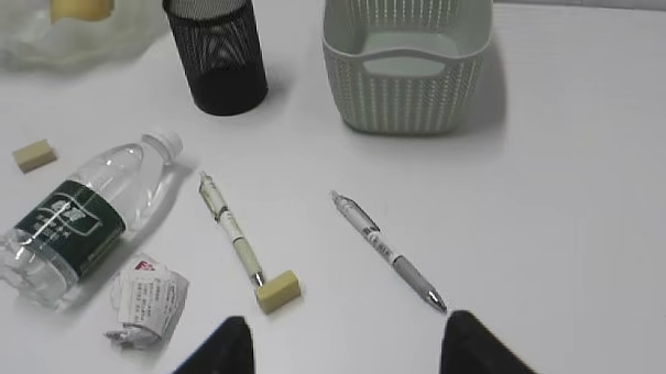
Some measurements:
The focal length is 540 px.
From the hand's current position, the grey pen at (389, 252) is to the right.
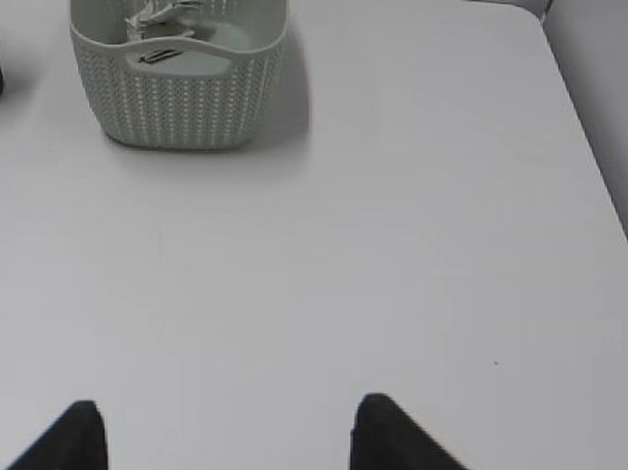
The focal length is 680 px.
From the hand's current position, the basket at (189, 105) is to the left.
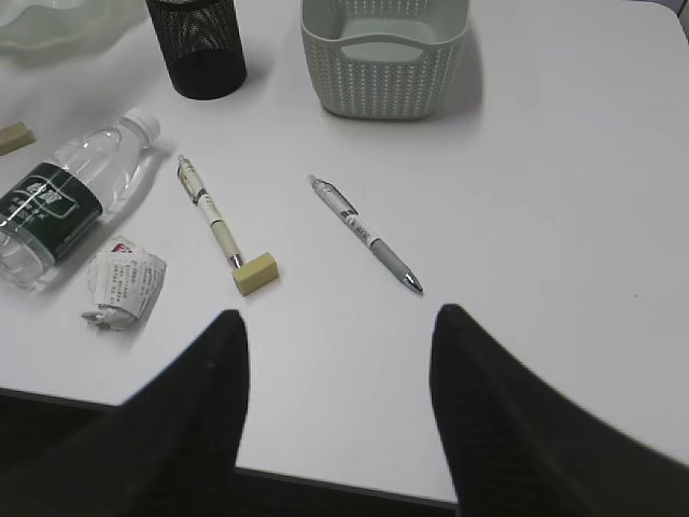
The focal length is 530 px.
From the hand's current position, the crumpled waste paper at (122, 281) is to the left.
